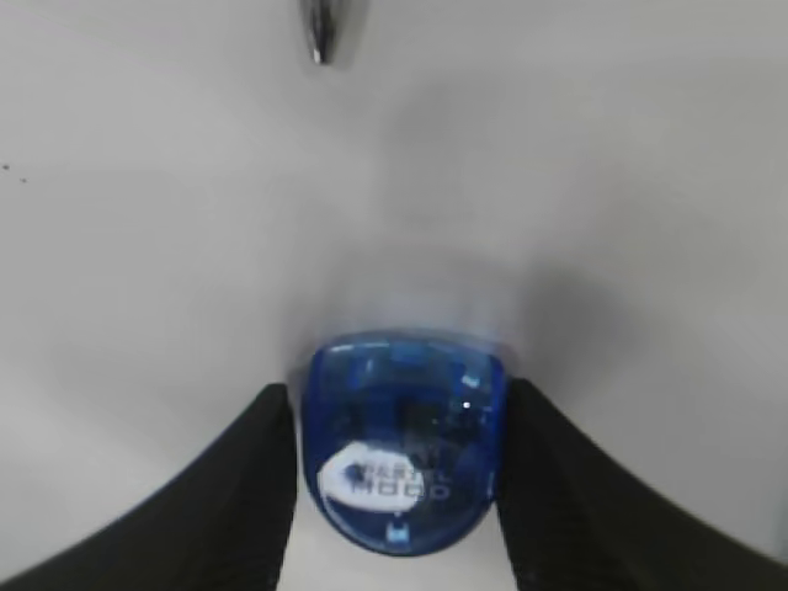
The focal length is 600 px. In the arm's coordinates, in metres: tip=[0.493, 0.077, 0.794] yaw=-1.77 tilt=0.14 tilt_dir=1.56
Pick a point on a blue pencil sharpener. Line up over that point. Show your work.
Blue pencil sharpener: pixel (400, 445)
Going straight down, the gripper lands at: (391, 398)
Gap right in the picture ≈ 0.003 m
Gap up in the picture ≈ 0.004 m
Picture right, in the arm's axes = (cos(yaw), sin(yaw)) = (cos(-1.77), sin(-1.77)) = (-0.198, -0.980)
Picture up, in the arm's axes = (-sin(yaw), cos(yaw)) = (0.980, -0.198)
Move = gap right × picture right + gap up × picture up = 0.003 × (-0.198, -0.980) + 0.004 × (0.980, -0.198) = (0.003, -0.004) m
Target = tip + move = (0.493, 0.077) + (0.003, -0.004) = (0.496, 0.073) m
Length of the move = √(0.003² + (-0.004)²) = 0.005 m
Lined up already (within 0.02 m)? 0.005 < 0.02, so yes
